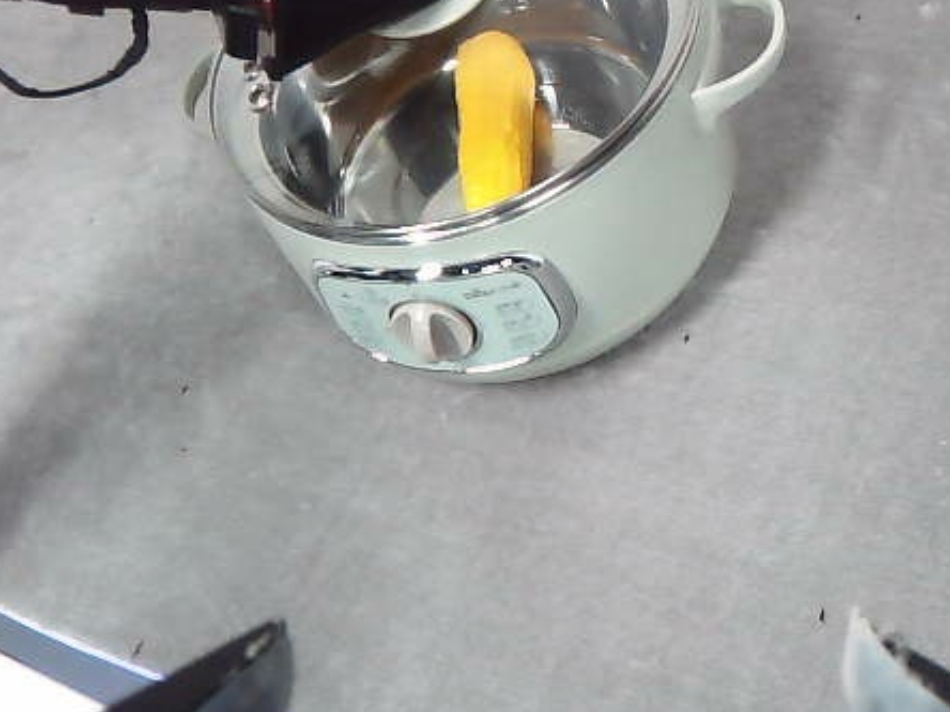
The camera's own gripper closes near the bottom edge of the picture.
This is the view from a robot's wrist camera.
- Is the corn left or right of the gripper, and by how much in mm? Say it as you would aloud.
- Left by forty-six millimetres
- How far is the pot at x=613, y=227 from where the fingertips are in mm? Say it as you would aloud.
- Three hundred thirty millimetres
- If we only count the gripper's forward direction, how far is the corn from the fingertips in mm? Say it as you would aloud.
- Four hundred twenty-one millimetres
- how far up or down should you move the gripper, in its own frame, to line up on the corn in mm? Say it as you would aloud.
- Up by sixty-one millimetres
